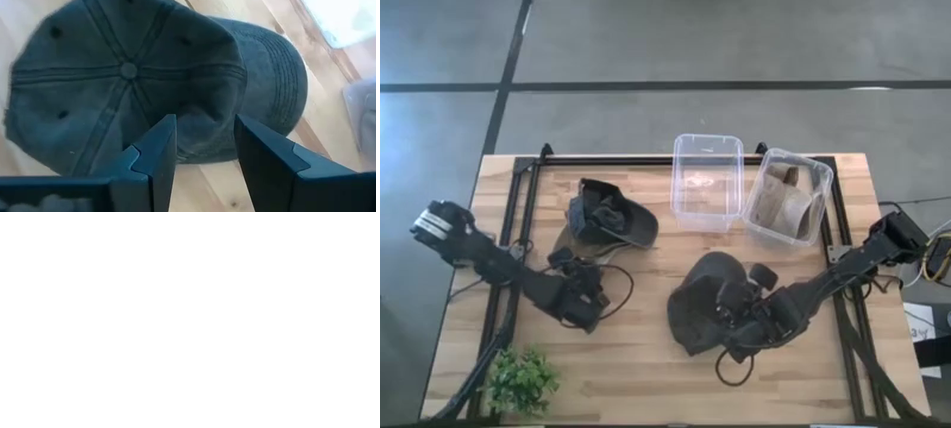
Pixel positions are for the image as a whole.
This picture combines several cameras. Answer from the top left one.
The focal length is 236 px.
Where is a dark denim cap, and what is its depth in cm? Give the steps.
Pixel: (139, 74)
Edge pixels: (11, 86), (299, 57)
Size in the image = sqrt((299 - 11)^2 + (86 - 57)^2) = 289 px
Physical size ≈ 24.2 cm
Depth = focal length * physical size / size in the image = 236 * 24.2 / 289 = 19.8 cm
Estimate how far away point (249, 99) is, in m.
0.192
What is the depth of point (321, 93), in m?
0.274
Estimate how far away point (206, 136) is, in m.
0.175
